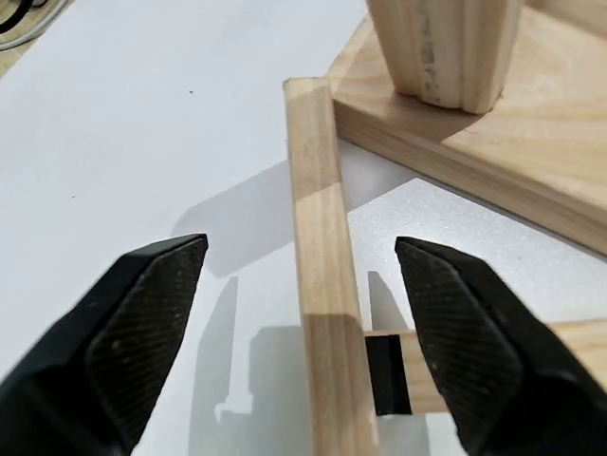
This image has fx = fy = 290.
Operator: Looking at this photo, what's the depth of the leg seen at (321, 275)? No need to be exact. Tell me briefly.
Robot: About 10cm.
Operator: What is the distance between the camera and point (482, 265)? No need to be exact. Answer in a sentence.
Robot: I'd estimate 7cm.
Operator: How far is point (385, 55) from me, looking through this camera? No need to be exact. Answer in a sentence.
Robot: I'd say 11cm.
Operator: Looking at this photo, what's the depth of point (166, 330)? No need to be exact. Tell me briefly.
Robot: Estimated at 7cm.
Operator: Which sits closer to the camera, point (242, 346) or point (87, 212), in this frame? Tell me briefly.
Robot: Point (242, 346), it seems.
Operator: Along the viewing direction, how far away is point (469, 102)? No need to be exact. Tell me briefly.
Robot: Roughly 11cm from the viewpoint.
